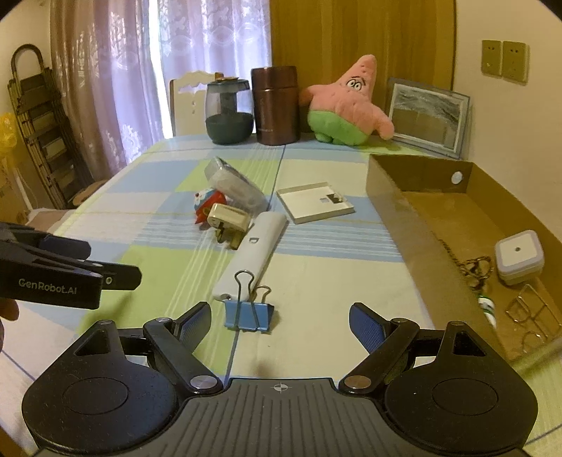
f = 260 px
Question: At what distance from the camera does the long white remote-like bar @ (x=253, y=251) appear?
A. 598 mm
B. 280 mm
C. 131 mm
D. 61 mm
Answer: B. 280 mm

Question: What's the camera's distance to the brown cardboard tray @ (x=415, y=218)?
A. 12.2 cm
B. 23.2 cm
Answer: B. 23.2 cm

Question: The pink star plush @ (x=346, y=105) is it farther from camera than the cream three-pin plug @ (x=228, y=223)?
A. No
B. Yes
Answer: B. Yes

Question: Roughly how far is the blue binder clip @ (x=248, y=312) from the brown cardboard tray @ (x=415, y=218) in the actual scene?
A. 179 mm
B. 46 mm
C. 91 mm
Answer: A. 179 mm

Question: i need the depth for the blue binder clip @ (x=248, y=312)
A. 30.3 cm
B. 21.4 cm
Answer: B. 21.4 cm

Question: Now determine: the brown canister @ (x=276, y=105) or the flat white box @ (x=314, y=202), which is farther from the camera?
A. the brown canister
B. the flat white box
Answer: A. the brown canister

